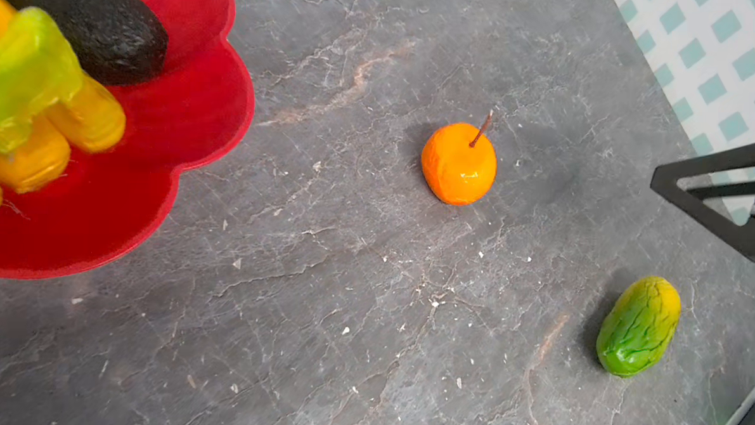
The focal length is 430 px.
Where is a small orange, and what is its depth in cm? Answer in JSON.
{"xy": [458, 165], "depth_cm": 32.1}
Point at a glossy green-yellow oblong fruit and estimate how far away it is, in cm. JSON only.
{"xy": [643, 318], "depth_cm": 35.9}
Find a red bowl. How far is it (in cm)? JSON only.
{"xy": [64, 228], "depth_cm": 19.2}
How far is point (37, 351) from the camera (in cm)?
19.9
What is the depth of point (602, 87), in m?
0.55
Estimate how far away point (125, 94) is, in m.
0.25
